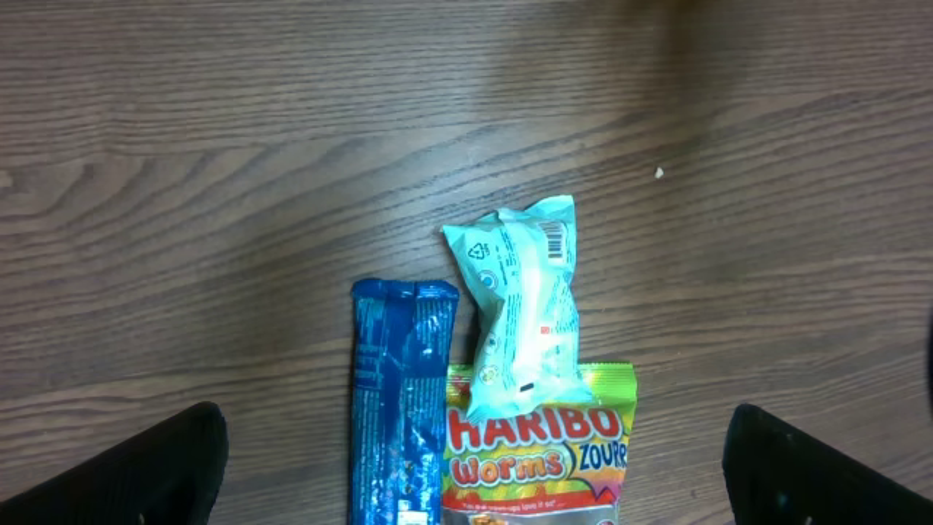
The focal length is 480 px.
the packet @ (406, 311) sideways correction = left 3.5 cm
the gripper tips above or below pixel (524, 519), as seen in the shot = above
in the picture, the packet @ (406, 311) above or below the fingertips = above
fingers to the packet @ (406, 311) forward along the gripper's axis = 16.2 cm
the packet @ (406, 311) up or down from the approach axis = down
